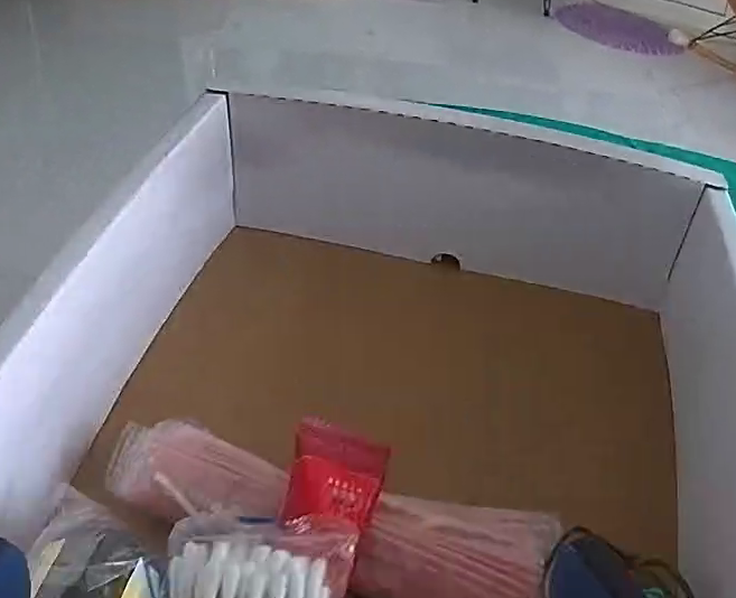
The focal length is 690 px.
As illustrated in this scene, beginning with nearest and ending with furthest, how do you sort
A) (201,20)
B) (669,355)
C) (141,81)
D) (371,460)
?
1. (371,460)
2. (669,355)
3. (141,81)
4. (201,20)

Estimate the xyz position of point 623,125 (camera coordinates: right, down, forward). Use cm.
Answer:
(72.0, -48.7, 180.3)

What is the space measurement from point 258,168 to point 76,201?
1254mm

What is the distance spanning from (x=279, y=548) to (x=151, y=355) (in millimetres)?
162

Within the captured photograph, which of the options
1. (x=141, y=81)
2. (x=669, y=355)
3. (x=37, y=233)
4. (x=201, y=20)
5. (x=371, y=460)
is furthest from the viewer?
(x=201, y=20)

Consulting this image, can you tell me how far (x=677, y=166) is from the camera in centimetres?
37.0

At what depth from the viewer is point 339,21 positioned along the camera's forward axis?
224.3 centimetres

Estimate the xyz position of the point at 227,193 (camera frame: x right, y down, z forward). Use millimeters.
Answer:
(-88, -68, 430)

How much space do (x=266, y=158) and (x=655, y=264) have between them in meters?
0.250

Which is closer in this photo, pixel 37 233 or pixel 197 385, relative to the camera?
pixel 197 385

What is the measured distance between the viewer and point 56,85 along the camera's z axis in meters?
1.936

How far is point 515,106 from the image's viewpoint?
1.836 metres

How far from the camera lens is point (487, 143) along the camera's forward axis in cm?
38.3

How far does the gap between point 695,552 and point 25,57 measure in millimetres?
2448

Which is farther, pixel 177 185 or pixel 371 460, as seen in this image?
pixel 177 185

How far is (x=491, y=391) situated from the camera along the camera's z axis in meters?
0.357

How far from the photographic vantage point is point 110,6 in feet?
7.921

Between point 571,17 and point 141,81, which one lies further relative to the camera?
point 571,17

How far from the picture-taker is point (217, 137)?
0.403 metres

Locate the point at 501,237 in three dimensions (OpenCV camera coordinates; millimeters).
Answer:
(82, -38, 417)

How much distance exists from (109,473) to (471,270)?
25.0 centimetres

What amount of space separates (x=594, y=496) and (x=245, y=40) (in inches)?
82.36

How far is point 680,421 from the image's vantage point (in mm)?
346
